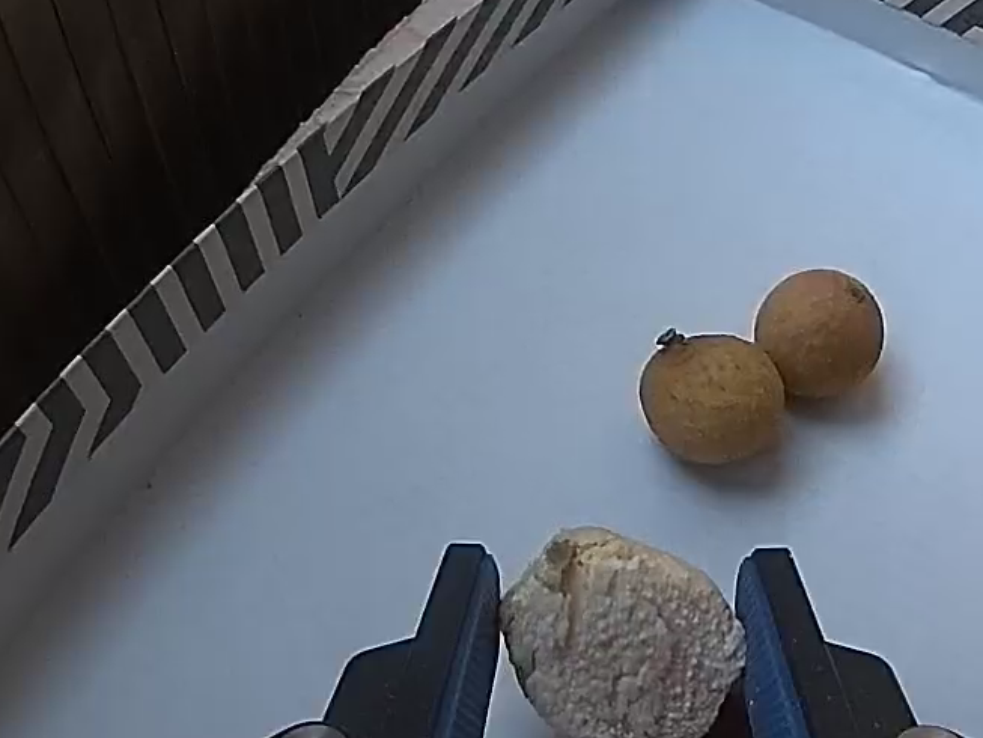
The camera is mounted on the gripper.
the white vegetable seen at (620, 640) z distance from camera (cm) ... 10.9
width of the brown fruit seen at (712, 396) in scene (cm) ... 2.4
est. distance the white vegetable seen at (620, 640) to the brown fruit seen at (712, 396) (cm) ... 5.4
